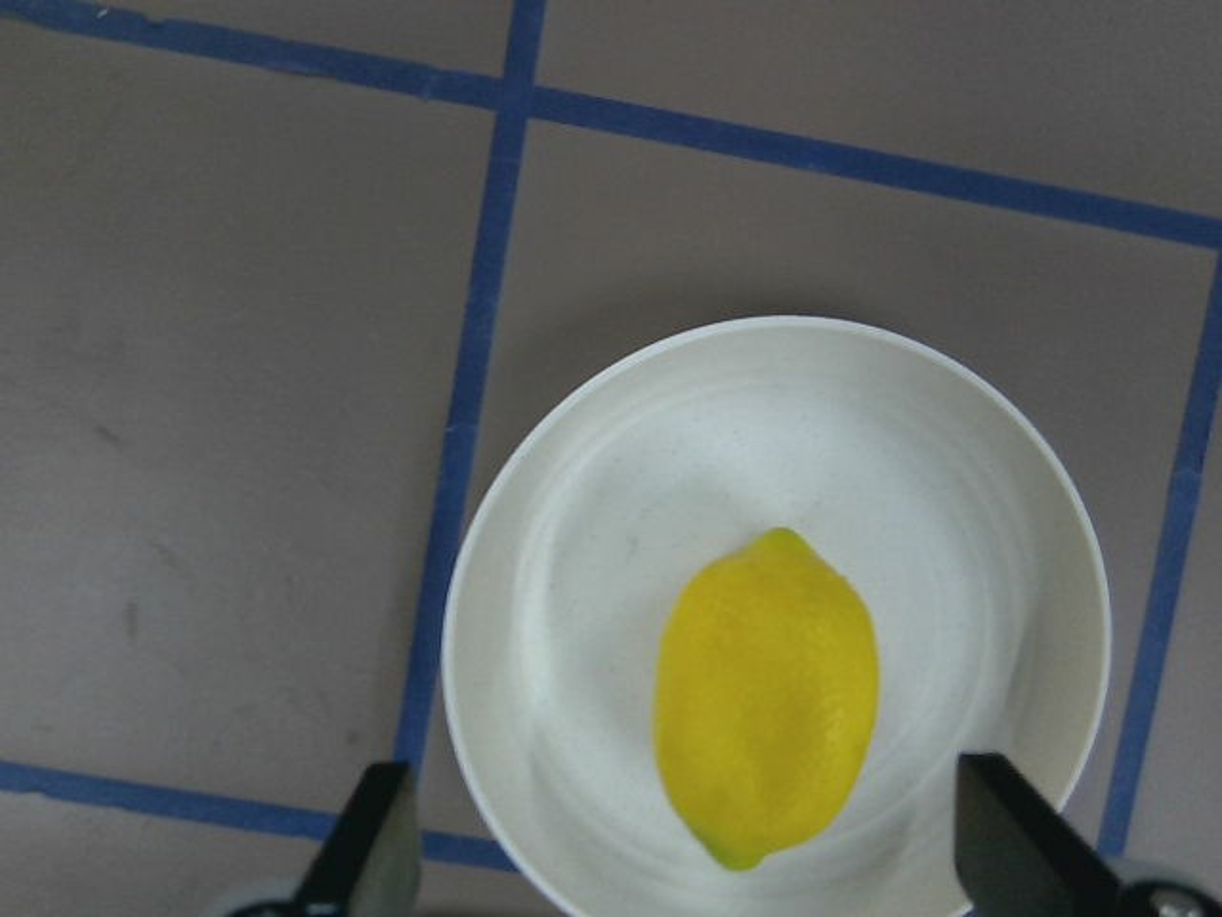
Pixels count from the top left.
I'd like to know the width of the lemon at (766, 702). No need to be exact. Looks like 6 centimeters.
i need the depth for the lemon at (766, 702)
No need to be exact. Looks like 23 centimeters.
Could you tell me how long the lemon at (766, 702) is in the real world? No need to be exact. 9 centimeters.
